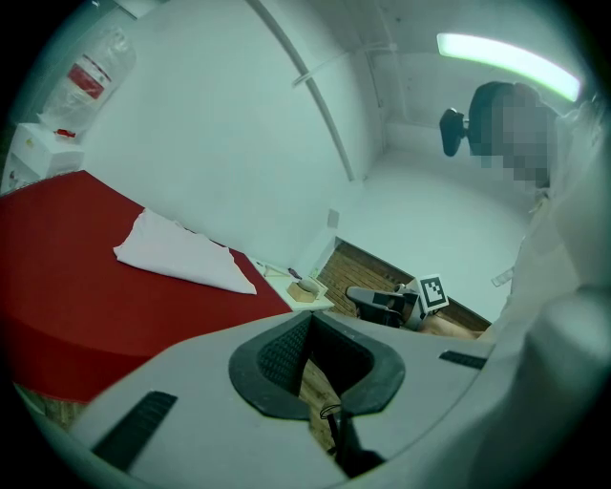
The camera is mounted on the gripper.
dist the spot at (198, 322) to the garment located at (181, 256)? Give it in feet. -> approx. 1.0 ft
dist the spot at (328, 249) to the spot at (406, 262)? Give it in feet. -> approx. 2.9 ft
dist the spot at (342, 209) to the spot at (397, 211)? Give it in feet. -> approx. 2.1 ft
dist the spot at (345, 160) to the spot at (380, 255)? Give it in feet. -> approx. 3.6 ft
